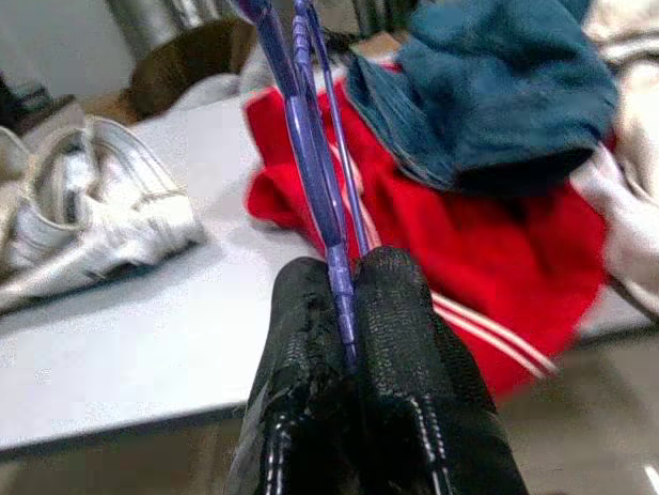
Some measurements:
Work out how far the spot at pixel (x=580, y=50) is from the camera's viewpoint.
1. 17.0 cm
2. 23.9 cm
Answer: 2. 23.9 cm
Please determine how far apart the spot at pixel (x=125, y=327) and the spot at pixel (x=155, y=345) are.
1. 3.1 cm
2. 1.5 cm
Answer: 1. 3.1 cm
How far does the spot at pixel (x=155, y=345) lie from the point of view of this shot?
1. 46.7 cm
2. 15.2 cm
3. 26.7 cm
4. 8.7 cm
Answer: 3. 26.7 cm
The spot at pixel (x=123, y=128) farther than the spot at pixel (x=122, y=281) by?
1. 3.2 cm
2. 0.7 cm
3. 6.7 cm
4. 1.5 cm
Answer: 3. 6.7 cm
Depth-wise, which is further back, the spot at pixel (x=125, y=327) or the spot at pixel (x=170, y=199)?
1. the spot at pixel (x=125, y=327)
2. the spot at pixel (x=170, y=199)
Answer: 2. the spot at pixel (x=170, y=199)
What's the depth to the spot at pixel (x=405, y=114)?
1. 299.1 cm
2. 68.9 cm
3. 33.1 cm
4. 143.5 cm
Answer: 3. 33.1 cm
